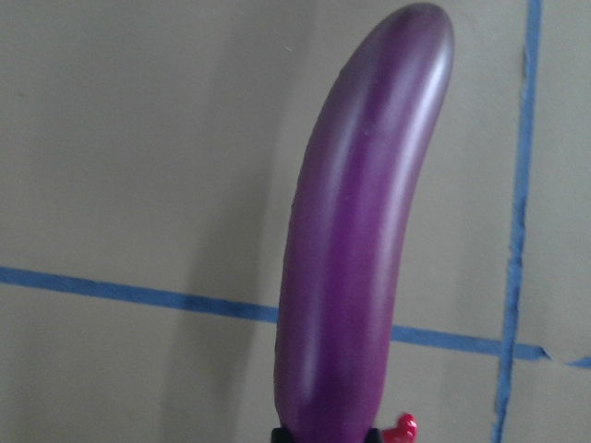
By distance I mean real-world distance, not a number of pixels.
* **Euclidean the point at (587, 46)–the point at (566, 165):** 84 mm
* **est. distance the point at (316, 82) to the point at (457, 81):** 94 mm
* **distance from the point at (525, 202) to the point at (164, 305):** 245 mm
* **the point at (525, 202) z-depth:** 286 mm
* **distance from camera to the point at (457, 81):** 285 mm
